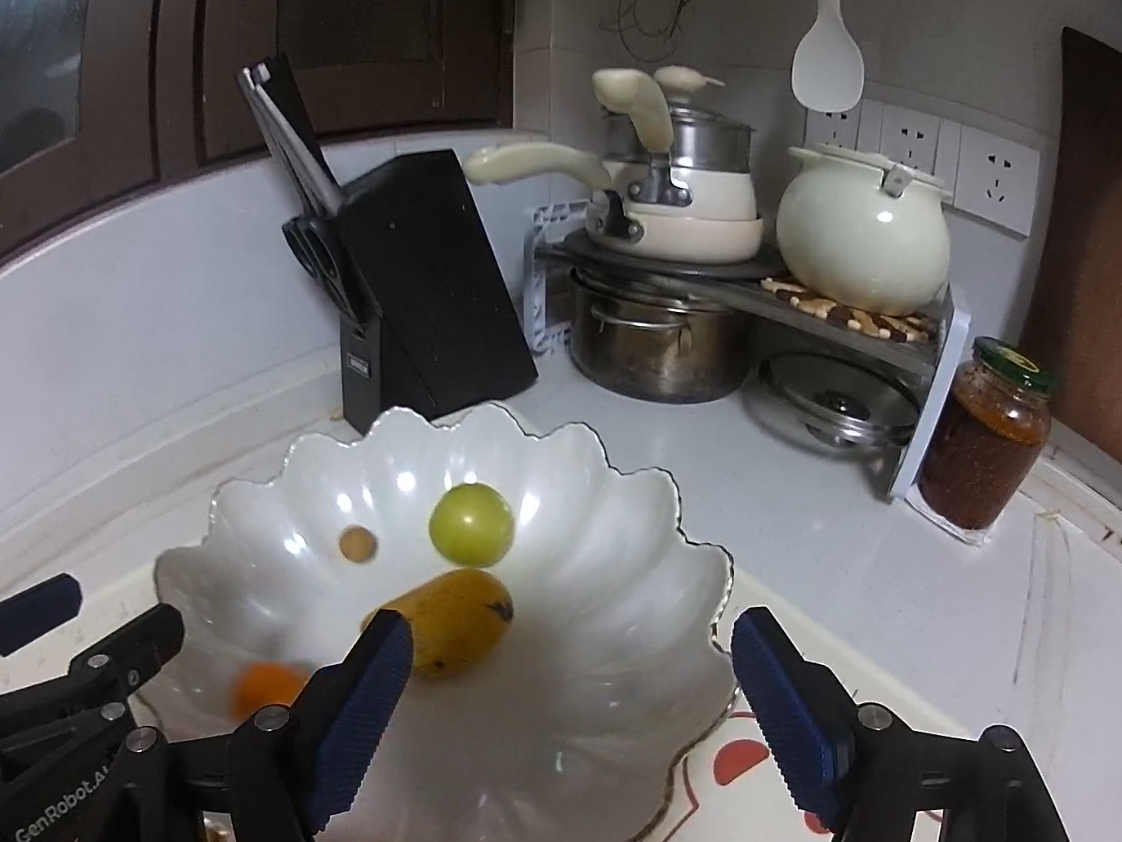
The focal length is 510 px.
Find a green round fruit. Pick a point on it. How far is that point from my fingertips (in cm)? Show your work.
Where the fingertips would meet: at (575, 616), depth ≈ 12.9 cm
Green round fruit: at (473, 525), depth ≈ 26.6 cm
Forward = object depth - fingertip depth = 26.6 - 12.9 = 13.7 cm
Right of the fingertips ≈ -5.4 cm
Down from the fingertips ≈ -1.1 cm
Total distance = √(forward² + right² + down²) = √(13.7² + (-5.4)² + (-1.1)²) = 14.8 cm
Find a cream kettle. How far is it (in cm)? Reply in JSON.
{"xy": [863, 231], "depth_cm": 30.0}
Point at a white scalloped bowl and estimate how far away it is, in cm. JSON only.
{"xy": [630, 537], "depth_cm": 27.0}
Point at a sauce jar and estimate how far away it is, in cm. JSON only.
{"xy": [986, 439], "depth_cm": 28.4}
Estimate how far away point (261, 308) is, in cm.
36.1
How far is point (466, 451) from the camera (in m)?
0.313
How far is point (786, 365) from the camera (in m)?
0.440
